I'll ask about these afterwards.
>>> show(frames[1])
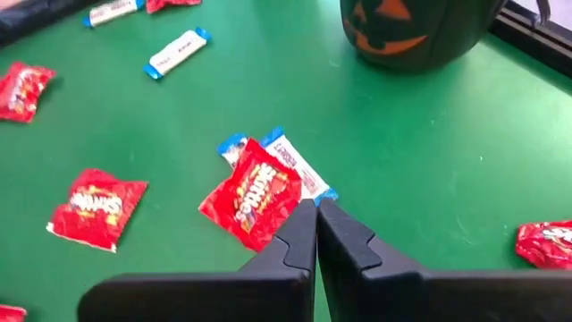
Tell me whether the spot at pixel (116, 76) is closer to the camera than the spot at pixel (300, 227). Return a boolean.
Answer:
false
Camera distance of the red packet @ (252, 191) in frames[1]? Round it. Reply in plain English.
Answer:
Close to 25 cm.
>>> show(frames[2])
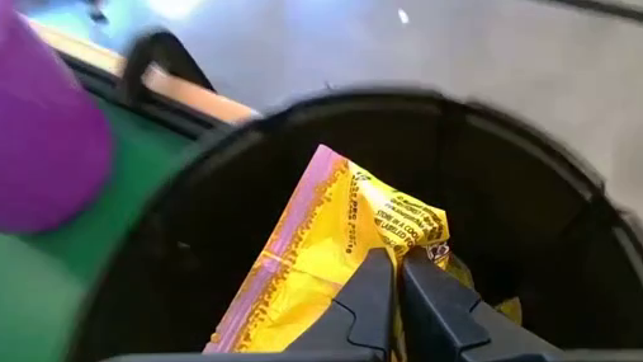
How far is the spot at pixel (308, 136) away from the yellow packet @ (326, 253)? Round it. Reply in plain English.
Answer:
I'd say 7 cm.
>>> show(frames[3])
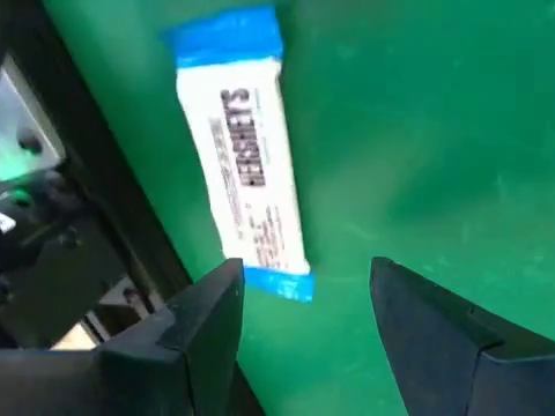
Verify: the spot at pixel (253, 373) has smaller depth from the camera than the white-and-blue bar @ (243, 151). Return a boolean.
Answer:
false
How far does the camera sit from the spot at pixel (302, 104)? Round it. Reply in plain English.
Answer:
About 11 cm.
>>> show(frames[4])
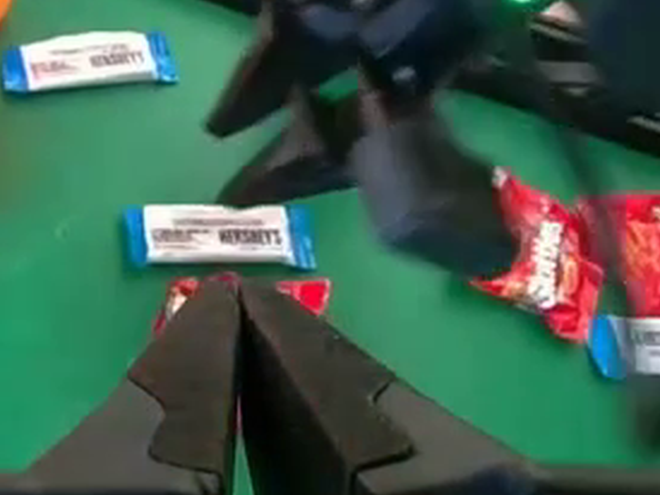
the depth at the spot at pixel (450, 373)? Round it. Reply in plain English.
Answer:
Roughly 38 cm.
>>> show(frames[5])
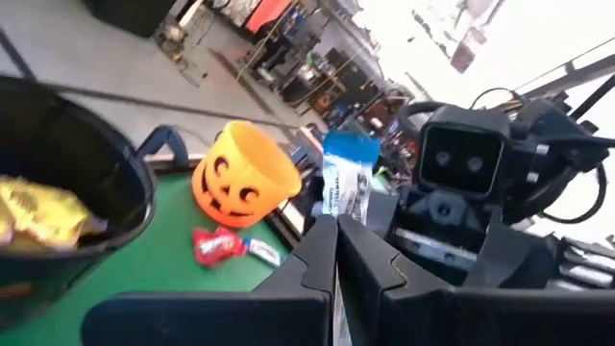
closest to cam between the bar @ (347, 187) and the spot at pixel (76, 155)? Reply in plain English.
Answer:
The bar @ (347, 187) is nearer.
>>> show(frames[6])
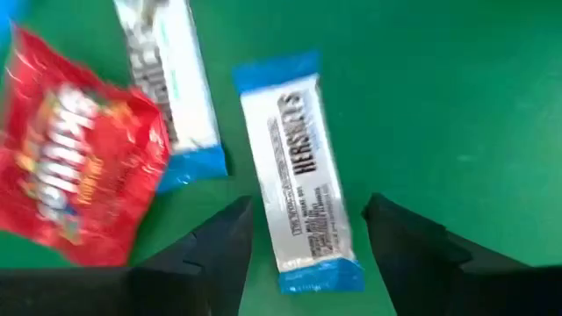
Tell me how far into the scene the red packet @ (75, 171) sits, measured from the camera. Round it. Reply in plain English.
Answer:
11 cm, roughly.
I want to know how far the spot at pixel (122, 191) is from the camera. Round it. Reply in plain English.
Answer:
11 cm from the camera.
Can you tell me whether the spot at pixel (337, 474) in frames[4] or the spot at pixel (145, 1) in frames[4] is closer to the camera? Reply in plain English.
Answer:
The spot at pixel (337, 474) in frames[4].
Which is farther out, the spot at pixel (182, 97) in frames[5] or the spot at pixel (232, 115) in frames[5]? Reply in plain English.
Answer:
That would be the spot at pixel (232, 115) in frames[5].
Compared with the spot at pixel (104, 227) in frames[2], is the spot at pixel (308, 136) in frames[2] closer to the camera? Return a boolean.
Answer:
true
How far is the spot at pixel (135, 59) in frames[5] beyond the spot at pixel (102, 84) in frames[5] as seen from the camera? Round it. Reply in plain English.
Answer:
Around 66 cm, I think.
